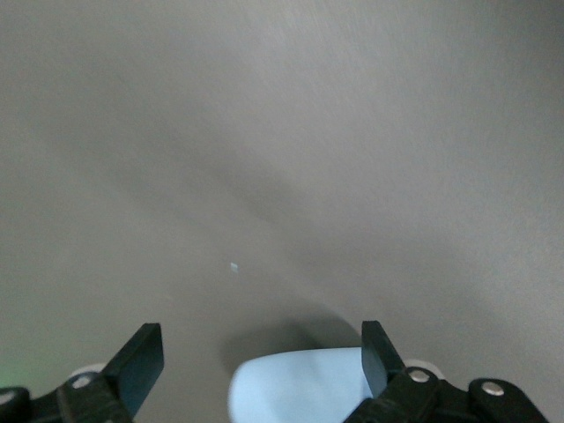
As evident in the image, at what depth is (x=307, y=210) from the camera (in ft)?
0.904

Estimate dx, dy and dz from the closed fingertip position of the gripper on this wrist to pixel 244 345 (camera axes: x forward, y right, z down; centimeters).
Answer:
(14.7, -2.6, 5.7)

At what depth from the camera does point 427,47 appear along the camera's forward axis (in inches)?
9.24

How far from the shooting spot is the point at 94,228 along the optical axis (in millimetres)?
332

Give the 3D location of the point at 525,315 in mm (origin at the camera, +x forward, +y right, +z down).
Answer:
(247, 176, 73)

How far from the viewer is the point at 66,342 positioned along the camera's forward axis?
0.367m

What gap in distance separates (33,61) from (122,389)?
0.340 m

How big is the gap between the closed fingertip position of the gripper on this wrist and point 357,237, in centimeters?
13.2

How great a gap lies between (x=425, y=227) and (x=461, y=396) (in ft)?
0.549

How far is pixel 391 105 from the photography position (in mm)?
247

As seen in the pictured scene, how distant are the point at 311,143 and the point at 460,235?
13.1 cm

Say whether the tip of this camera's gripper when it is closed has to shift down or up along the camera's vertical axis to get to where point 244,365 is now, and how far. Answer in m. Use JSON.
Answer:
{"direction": "down", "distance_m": 0.074}

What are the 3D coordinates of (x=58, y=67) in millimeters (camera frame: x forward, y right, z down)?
(313, -209, -137)

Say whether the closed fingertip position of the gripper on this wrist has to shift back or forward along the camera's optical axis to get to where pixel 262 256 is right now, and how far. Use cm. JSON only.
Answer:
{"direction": "forward", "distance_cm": 12.8}

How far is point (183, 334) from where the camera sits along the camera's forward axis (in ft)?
1.070

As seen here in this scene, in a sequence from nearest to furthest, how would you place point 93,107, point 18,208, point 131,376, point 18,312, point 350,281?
point 131,376 → point 350,281 → point 93,107 → point 18,208 → point 18,312

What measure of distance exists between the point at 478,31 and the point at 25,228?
0.443m

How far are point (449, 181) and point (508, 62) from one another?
0.085m

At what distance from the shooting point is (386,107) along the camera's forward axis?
24.8 centimetres

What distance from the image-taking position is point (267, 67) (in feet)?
0.868

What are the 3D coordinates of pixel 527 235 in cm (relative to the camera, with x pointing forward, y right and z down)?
(23.8, 17.1, 1.4)

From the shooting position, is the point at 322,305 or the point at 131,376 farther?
the point at 322,305

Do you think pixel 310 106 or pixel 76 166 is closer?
pixel 310 106

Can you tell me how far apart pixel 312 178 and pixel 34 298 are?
33.2 cm

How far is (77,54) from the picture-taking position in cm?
30.5

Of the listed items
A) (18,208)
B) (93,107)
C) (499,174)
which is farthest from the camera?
(18,208)

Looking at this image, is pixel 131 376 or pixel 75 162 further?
pixel 75 162
